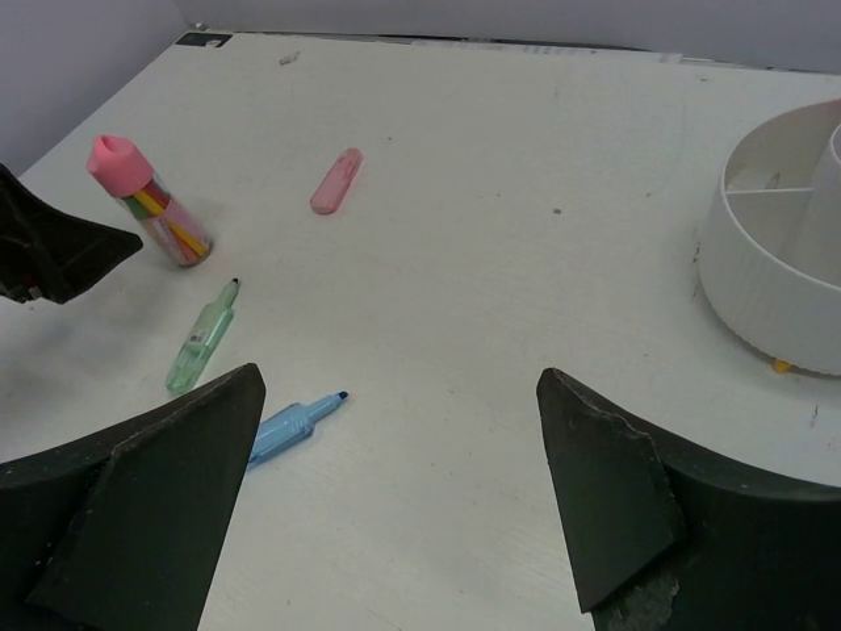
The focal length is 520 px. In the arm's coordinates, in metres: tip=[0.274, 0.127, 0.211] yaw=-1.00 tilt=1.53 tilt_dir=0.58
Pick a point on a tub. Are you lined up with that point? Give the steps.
Tub: pixel (775, 263)
Spot straight below the gripper: (487, 545)
Offset right in the image ≈ 0.167 m
Offset up in the image ≈ 0.103 m
Image right, in the arm's axes = (cos(yaw), sin(yaw)) = (cos(-1.00), sin(-1.00)) = (0.540, -0.841)
Image up, in the arm's axes = (-sin(yaw), cos(yaw)) = (0.841, 0.540)
Move = offset right * image right + offset up * image up = 0.167 * (0.540, -0.841) + 0.103 * (0.841, 0.540) = (0.177, -0.085) m
New position = tip + move = (0.274, 0.127) + (0.177, -0.085) = (0.451, 0.042) m
Distance to move = sqrt(0.177^2 + (-0.085)^2) = 0.196 m
Lined up (within 0.02 m)? 0.196 >= 0.02, so no
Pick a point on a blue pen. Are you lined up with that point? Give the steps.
Blue pen: pixel (292, 423)
Spot straight below the gripper: (487, 545)
Offset right in the image ≈ -0.129 m
Offset up in the image ≈ 0.084 m
Image right, in the arm's axes = (cos(yaw), sin(yaw)) = (cos(-1.00), sin(-1.00)) = (0.540, -0.841)
Image up, in the arm's axes = (-sin(yaw), cos(yaw)) = (0.841, 0.540)
Move = offset right * image right + offset up * image up = -0.129 * (0.540, -0.841) + 0.084 * (0.841, 0.540) = (0.001, 0.154) m
New position = tip + move = (0.274, 0.127) + (0.001, 0.154) = (0.275, 0.281) m
Distance to move = sqrt(0.001^2 + 0.154^2) = 0.154 m
Lined up (within 0.02 m)? 0.154 >= 0.02, so no
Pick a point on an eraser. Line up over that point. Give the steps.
Eraser: pixel (337, 180)
Spot straight below the gripper: (487, 545)
Offset right in the image ≈ -0.119 m
Offset up in the image ≈ 0.337 m
Image right, in the arm's axes = (cos(yaw), sin(yaw)) = (cos(-1.00), sin(-1.00)) = (0.540, -0.841)
Image up, in the arm's axes = (-sin(yaw), cos(yaw)) = (0.841, 0.540)
Move = offset right * image right + offset up * image up = -0.119 * (0.540, -0.841) + 0.337 * (0.841, 0.540) = (0.219, 0.282) m
New position = tip + move = (0.274, 0.127) + (0.219, 0.282) = (0.493, 0.409) m
Distance to move = sqrt(0.219^2 + 0.282^2) = 0.357 m
Lined up before the move (within 0.02 m)? 0.357 >= 0.02, so no
